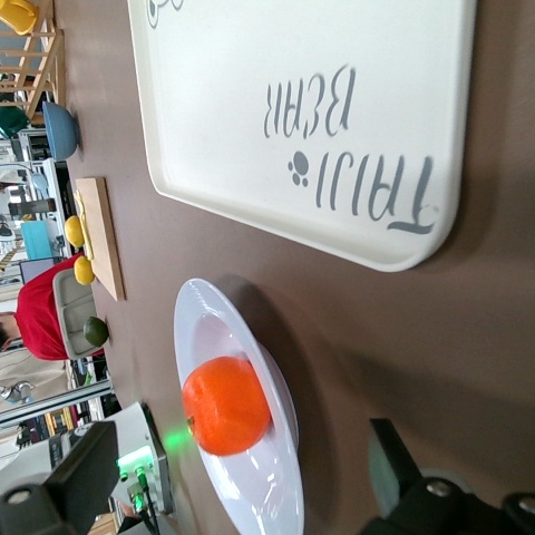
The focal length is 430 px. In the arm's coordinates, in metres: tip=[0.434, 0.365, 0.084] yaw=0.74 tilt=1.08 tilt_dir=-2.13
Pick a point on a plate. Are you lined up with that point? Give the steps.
Plate: at (274, 495)
Going straight down, the gripper lands at: (402, 365)
Gap right in the picture ≈ -0.094 m
Gap up in the picture ≈ -0.161 m
Picture right, in the arm's axes = (cos(yaw), sin(yaw)) = (cos(0.74), sin(0.74)) = (0.738, 0.674)
Picture up, in the arm's axes = (-sin(yaw), cos(yaw)) = (-0.674, 0.738)
Move = gap right · picture right + gap up · picture up = -0.094 · (0.738, 0.674) + (-0.161) · (-0.674, 0.738) = (0.039, -0.182) m
New position = tip + move = (0.434, 0.365) + (0.039, -0.182) = (0.473, 0.183) m
Distance to move = √(0.039² + (-0.182)²) = 0.186 m
Lined up (within 0.02 m)? 0.186 ≥ 0.02, so no
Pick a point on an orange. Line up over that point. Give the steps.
Orange: at (227, 404)
Going straight down, the gripper lands at: (402, 365)
Gap right in the picture ≈ -0.118 m
Gap up in the picture ≈ -0.083 m
Picture right, in the arm's axes = (cos(yaw), sin(yaw)) = (cos(0.74), sin(0.74)) = (0.738, 0.674)
Picture up, in the arm's axes = (-sin(yaw), cos(yaw)) = (-0.674, 0.738)
Move = gap right · picture right + gap up · picture up = -0.118 · (0.738, 0.674) + (-0.083) · (-0.674, 0.738) = (-0.031, -0.141) m
New position = tip + move = (0.434, 0.365) + (-0.031, -0.141) = (0.403, 0.224) m
Distance to move = √((-0.031)² + (-0.141)²) = 0.144 m
Lined up to begin with (within 0.02 m)? 0.144 ≥ 0.02, so no
